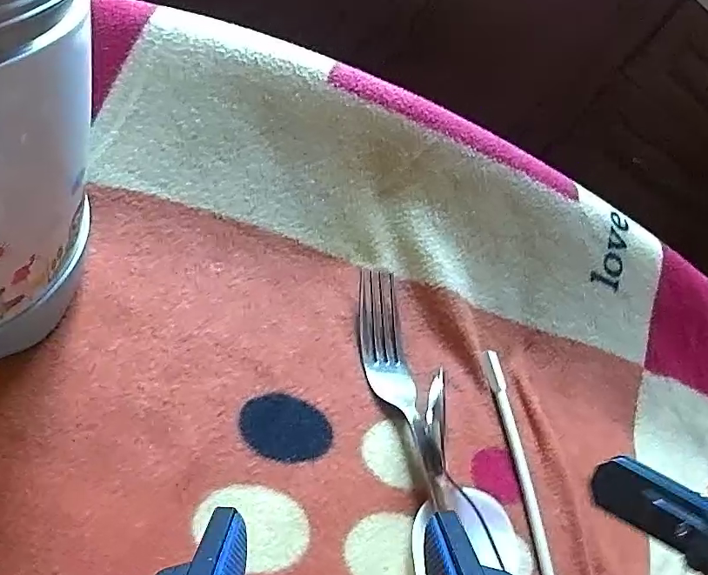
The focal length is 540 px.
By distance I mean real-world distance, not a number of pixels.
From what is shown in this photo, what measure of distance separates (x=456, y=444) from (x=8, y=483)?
181 millimetres

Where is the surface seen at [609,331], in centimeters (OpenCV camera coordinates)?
(15.7, 2.1, 30.5)

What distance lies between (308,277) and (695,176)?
1088 mm

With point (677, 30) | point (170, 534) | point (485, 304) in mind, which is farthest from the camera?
point (677, 30)

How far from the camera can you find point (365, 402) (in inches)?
8.61

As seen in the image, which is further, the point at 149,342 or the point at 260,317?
the point at 260,317

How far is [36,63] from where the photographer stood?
104 millimetres

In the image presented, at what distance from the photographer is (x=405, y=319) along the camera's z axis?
25.3cm

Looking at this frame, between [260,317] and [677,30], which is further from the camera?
[677,30]

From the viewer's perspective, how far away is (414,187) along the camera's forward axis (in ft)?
0.894

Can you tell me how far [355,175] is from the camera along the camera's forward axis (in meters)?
0.263

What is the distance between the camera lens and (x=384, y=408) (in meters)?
0.221

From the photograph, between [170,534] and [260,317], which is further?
[260,317]

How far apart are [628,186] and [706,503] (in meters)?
1.048

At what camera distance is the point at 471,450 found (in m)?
0.228

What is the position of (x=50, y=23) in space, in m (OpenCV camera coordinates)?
(-0.070, -0.068, 0.103)

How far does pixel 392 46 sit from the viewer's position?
895 mm

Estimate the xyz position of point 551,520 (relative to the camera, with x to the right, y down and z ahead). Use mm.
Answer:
(96, 106, 225)

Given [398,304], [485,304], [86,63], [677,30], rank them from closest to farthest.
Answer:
[86,63]
[398,304]
[485,304]
[677,30]

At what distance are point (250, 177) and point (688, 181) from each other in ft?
3.594

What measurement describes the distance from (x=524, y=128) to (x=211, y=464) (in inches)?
38.37

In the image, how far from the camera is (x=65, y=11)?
108 millimetres

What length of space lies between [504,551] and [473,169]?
7.58 inches
